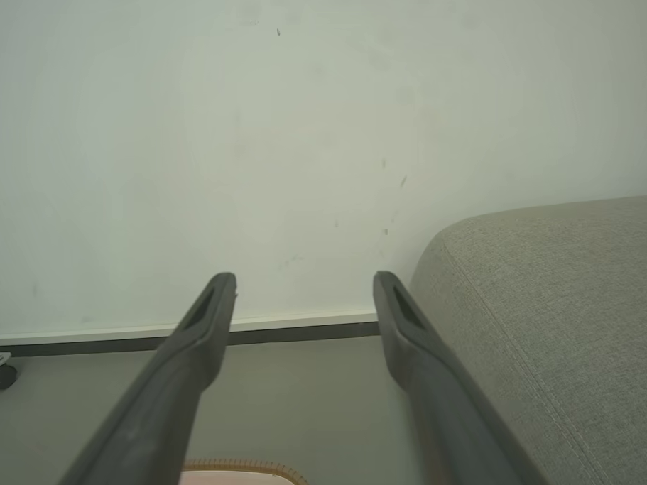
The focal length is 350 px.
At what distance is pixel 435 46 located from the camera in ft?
1.675

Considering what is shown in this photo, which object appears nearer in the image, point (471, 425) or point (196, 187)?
point (471, 425)

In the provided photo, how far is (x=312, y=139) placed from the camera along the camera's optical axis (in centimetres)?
57.0

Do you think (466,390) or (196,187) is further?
(196,187)

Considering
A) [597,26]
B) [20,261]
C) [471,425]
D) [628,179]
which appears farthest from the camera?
[20,261]

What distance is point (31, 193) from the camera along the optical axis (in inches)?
24.28

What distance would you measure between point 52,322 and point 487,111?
0.960 m

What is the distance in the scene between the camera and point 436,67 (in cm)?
52.1

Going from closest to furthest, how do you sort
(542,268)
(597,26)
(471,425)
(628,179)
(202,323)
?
(471,425) → (202,323) → (542,268) → (597,26) → (628,179)

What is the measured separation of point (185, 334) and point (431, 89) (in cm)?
55.3

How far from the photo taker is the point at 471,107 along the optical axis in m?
0.542

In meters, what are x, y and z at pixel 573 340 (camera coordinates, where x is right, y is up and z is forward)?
(0.195, -0.076, 0.261)

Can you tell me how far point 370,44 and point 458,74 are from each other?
13.6cm

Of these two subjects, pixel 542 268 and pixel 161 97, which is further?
pixel 161 97

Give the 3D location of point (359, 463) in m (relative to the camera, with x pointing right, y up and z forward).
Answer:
(0.057, -0.341, 0.505)

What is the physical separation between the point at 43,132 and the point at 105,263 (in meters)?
0.251

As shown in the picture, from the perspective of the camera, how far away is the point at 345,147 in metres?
0.573

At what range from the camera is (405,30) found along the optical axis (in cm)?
50.3

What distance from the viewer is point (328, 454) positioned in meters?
0.523

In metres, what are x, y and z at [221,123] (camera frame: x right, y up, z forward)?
(-0.160, 0.188, 0.563)

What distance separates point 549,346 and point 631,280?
102 millimetres

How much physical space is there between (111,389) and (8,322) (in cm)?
31.5

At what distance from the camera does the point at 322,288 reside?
2.262 feet
